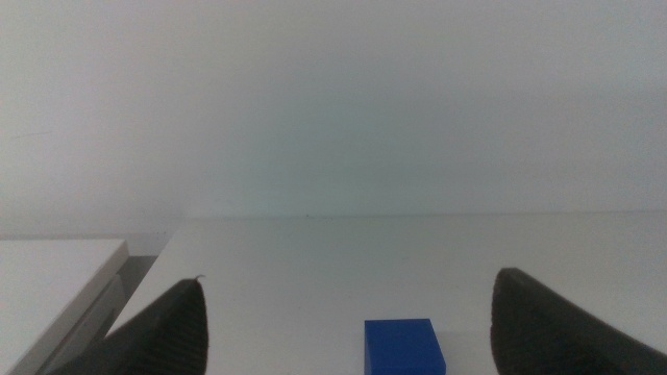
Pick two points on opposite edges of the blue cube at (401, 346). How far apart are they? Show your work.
Actual size: about 5.2 cm
Edge pixels: (365, 346), (439, 346)
Apparent size = 439 - 365 = 74 px
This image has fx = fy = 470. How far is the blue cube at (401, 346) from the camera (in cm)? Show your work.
Depth = focal length * actual size / apparent size = 470 * 5.2 / 74 = 33.0 cm
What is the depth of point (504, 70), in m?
0.580
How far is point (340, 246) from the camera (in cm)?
58.0
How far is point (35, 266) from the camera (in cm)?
54.4
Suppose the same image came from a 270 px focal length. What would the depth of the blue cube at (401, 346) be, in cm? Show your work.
Depth = focal length * actual size / apparent size = 270 * 5.2 / 74 = 19.0 cm
